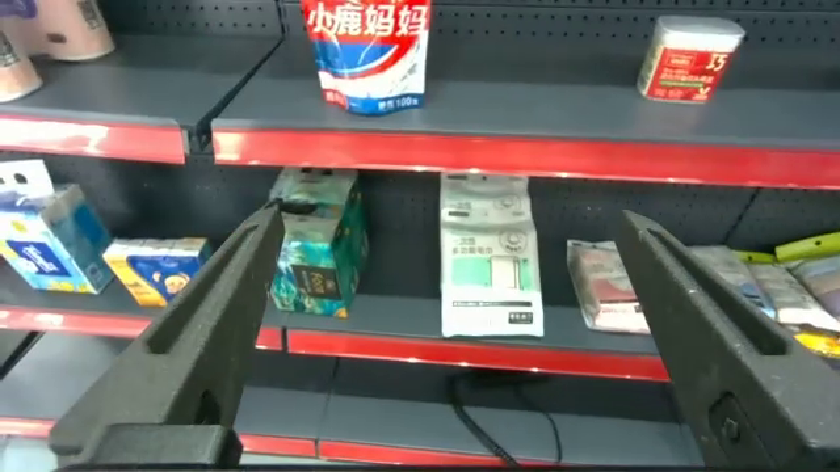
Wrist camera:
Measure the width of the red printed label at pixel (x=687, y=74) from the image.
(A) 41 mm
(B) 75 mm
(B)
